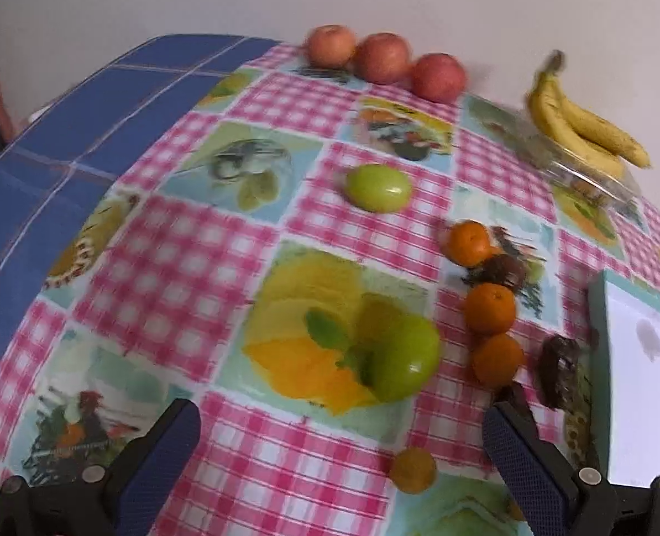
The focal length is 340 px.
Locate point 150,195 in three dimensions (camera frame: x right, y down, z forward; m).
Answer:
(-0.152, -0.065, 0.256)

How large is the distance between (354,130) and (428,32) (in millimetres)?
252

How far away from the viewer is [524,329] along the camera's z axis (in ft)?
0.755

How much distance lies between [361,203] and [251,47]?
0.386m

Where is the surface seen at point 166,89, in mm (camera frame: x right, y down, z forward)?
(-210, -236, 360)

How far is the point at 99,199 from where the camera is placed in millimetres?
249

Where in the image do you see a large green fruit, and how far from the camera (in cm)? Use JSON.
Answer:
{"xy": [402, 358], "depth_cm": 17.5}

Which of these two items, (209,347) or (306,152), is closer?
(209,347)

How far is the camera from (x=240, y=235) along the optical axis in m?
0.243

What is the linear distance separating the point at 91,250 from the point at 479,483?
1.063ft

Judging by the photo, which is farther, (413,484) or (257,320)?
(257,320)

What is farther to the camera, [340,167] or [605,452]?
[340,167]

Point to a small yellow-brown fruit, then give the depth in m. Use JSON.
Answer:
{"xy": [413, 469], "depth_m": 0.152}

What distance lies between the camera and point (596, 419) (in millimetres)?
179

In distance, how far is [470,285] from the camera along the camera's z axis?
0.246m

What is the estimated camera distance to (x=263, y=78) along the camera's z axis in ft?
1.227

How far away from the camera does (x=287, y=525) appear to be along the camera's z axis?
0.466 feet

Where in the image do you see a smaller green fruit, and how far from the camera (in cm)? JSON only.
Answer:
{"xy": [378, 188], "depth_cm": 24.6}

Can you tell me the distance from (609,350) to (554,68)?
0.326m

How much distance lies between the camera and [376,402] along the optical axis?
0.189 meters
